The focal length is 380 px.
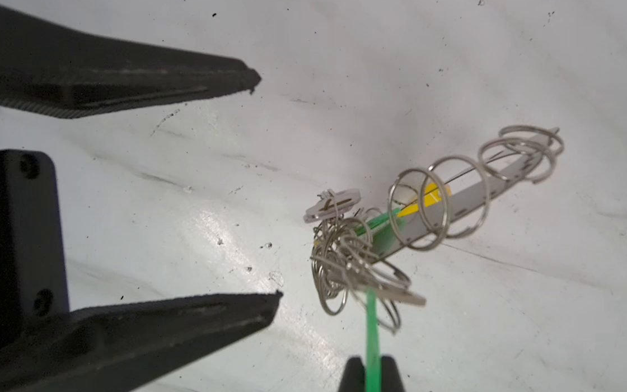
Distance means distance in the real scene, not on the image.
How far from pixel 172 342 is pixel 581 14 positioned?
0.988 ft

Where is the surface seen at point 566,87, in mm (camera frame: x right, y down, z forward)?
(180, -73, 240)

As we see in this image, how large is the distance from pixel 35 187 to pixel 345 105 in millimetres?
193

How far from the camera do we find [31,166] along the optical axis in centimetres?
13.2

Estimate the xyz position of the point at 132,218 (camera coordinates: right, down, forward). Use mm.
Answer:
(-139, 15, 323)

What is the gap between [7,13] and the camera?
84mm

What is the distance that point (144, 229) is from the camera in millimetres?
322

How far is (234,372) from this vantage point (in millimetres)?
318

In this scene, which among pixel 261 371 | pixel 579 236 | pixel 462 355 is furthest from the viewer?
pixel 261 371

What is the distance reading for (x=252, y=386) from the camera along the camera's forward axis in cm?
31.6

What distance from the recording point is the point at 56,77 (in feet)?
0.289

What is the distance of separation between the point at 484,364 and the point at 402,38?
235 mm

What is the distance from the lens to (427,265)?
10.84 inches

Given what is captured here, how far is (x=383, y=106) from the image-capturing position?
0.887 feet

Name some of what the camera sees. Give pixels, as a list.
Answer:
- small silver key (332, 204)
- keyring (468, 193)

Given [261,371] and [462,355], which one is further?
[261,371]

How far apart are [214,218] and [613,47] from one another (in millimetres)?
316

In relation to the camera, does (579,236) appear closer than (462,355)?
Yes
